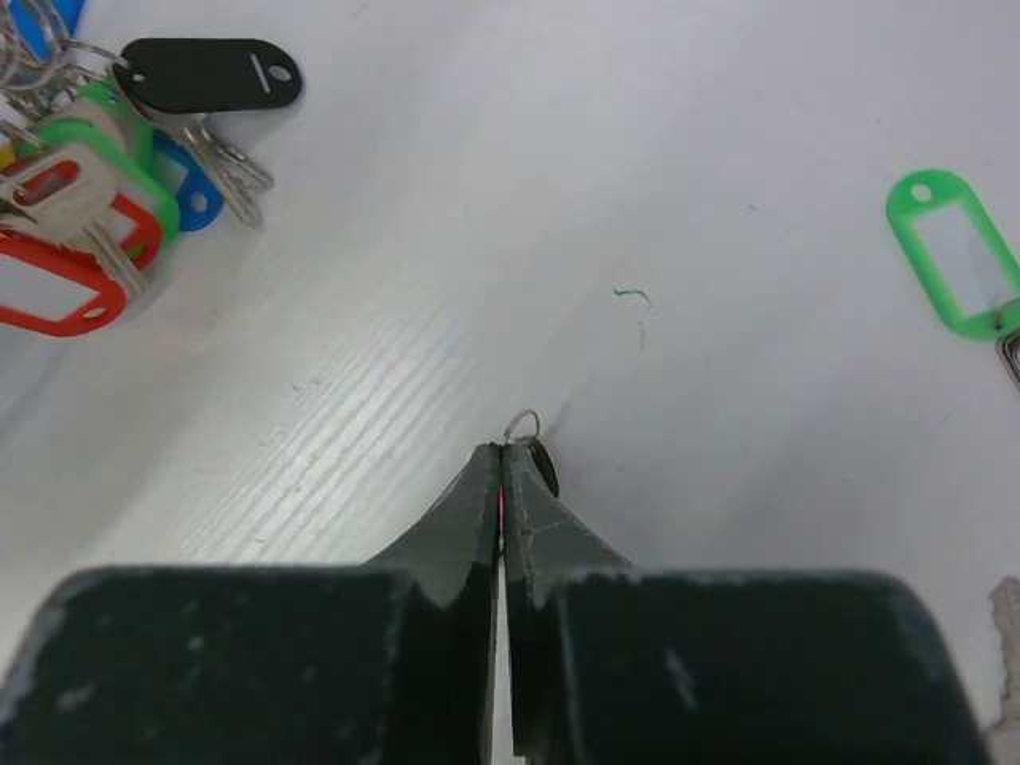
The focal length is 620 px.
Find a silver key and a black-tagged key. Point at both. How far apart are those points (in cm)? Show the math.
Silver key: at (69, 215), depth: about 14.6 cm
Black-tagged key: at (179, 75), depth: about 16.8 cm
Offset in the image plane: about 4.7 cm
Depth offset = 16.8 - 14.6 = 2.2 cm
Straight-line distance = sqrt(offset in the image plane^2 + depth offset^2) = sqrt(4.7^2 + 2.2^2) = 5.2 cm
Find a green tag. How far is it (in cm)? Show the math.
Location: (961, 258)
Opposite edges: (913, 174), (1004, 335)
Size in pixels = sqrt((1004 - 913)^2 + (335 - 174)^2) = 185 px
Real size: about 4.8 cm
Depth = focal length * real size / size in pixels = 620 * 4.8 / 185 = 16.1 cm
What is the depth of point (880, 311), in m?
0.163
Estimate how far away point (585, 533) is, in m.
0.090
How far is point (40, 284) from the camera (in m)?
0.146
